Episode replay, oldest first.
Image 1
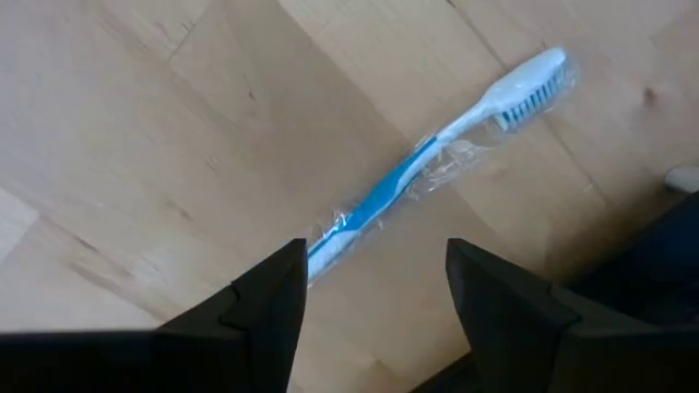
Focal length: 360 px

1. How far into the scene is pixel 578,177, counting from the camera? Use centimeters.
about 15.2 centimetres
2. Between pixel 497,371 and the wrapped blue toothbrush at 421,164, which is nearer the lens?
pixel 497,371
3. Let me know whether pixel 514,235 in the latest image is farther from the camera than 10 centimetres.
yes
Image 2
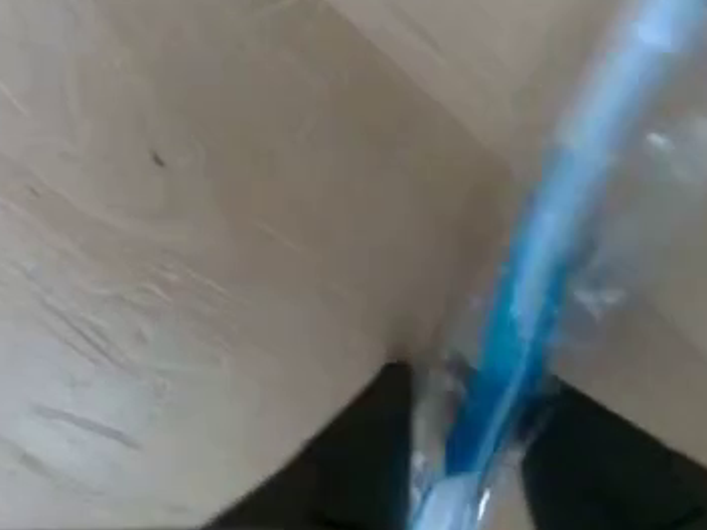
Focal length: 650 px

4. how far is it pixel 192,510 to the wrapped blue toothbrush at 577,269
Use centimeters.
about 7.1 centimetres
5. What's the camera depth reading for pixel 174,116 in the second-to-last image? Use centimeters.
about 14.0 centimetres
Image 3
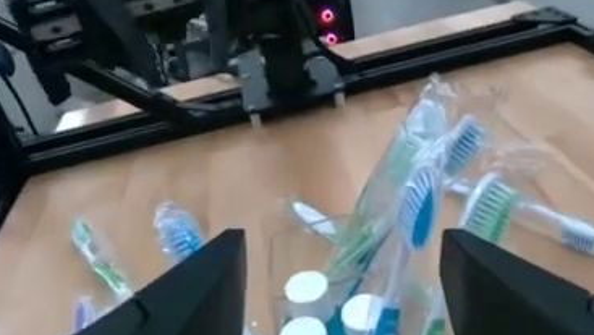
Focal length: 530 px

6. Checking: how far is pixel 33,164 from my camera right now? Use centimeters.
about 64.5 centimetres
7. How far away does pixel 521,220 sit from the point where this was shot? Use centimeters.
about 41.0 centimetres
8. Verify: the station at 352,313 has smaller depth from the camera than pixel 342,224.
yes
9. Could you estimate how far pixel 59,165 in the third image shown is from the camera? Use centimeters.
about 64.9 centimetres
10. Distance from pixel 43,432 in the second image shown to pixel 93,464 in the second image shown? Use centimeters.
about 0.9 centimetres
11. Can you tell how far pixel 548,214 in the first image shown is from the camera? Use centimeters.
about 15.9 centimetres
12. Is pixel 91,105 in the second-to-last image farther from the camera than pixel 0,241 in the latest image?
no
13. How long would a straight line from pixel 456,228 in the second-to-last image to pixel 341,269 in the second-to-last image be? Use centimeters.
about 1.6 centimetres
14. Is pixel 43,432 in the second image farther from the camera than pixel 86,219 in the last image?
no
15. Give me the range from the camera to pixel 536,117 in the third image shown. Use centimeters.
about 53.2 centimetres
